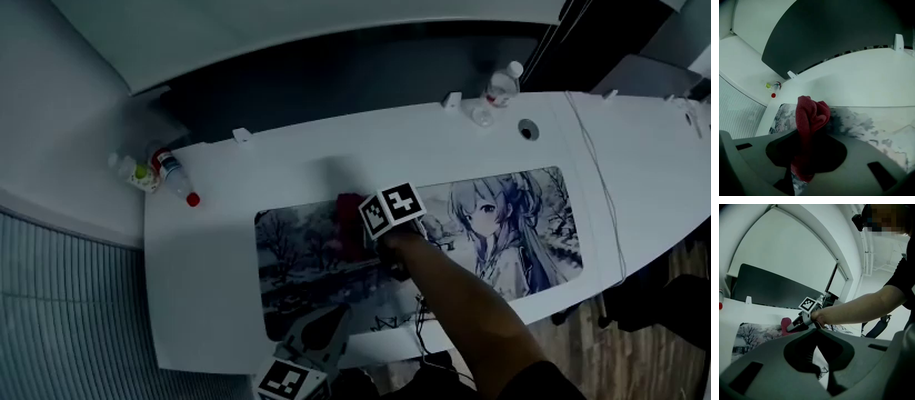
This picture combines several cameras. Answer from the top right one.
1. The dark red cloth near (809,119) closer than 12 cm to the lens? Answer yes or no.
Yes
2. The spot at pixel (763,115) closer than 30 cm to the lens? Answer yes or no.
No
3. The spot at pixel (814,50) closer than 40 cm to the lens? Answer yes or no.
Yes
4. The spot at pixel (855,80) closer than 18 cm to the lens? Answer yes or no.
Yes
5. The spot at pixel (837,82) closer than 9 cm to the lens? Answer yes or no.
No
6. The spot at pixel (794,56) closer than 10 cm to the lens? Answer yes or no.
No
